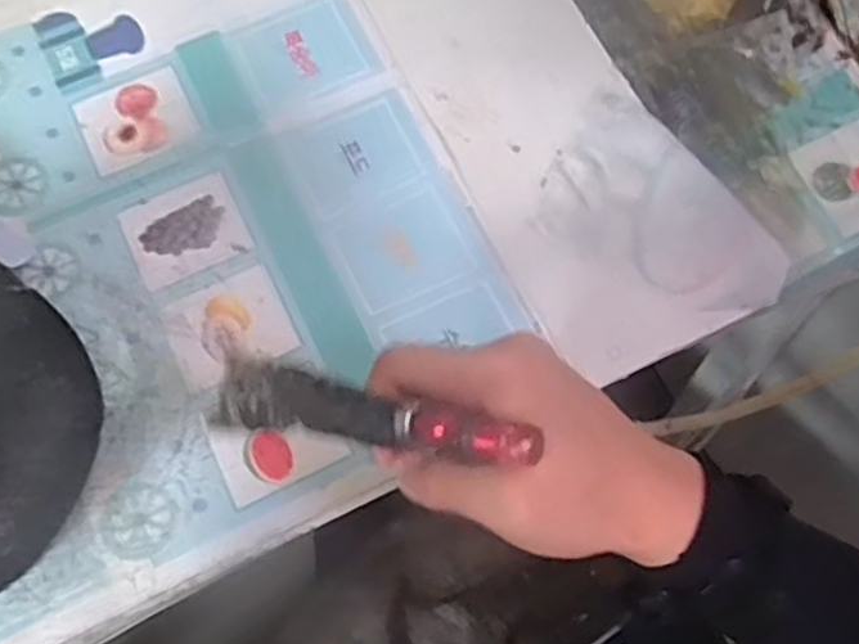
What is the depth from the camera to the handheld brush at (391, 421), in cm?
30.4
